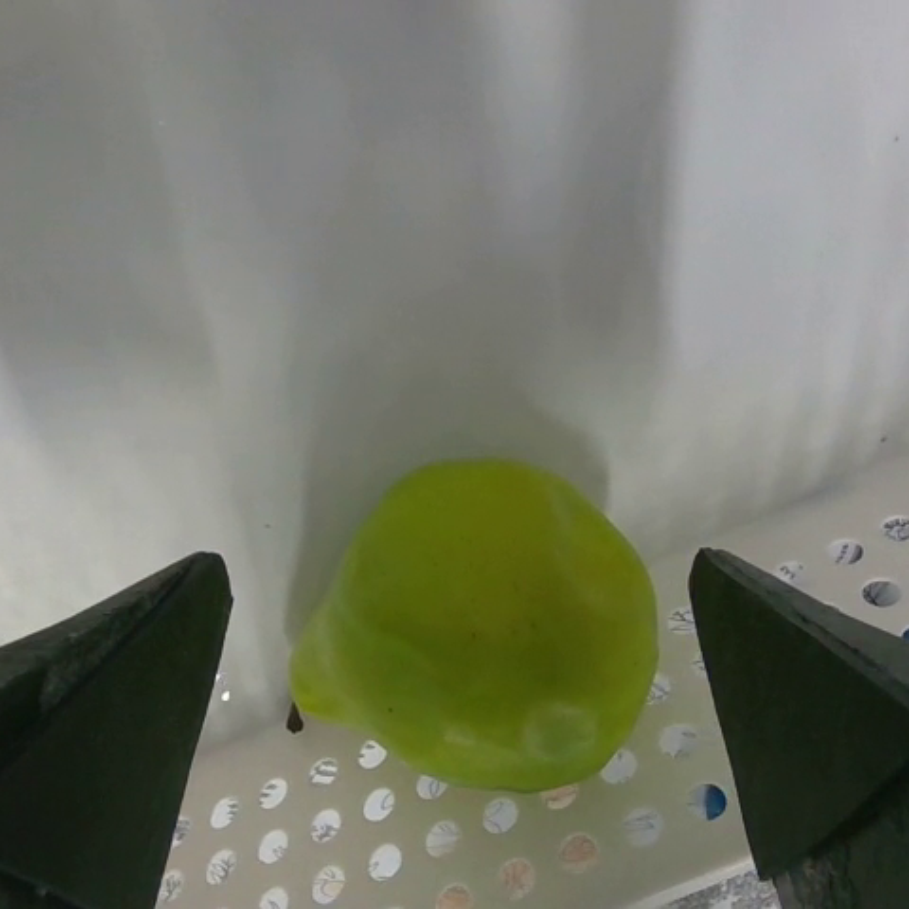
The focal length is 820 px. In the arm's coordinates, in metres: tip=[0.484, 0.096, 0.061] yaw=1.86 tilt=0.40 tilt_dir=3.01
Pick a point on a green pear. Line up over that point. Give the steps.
Green pear: pixel (474, 654)
Where the gripper would land: (438, 491)
Error right in the picture ≈ 0.002 m
Error up in the picture ≈ -0.020 m
Picture right, in the arm's axes = (cos(yaw), sin(yaw)) = (cos(1.86), sin(1.86)) = (-0.285, 0.958)
Picture up, in the arm's axes = (-sin(yaw), cos(yaw)) = (-0.958, -0.285)
Move = error right × picture right + error up × picture up = 0.002 × (-0.285, 0.958) + (-0.020) × (-0.958, -0.285) = (0.019, 0.008) m
Target = tip + move = (0.484, 0.096) + (0.019, 0.008) = (0.503, 0.104) m
Length of the move = √(0.019² + 0.008²) = 0.021 m
Lined up before moving (within 0.02 m)? 0.021 ≥ 0.02, so no
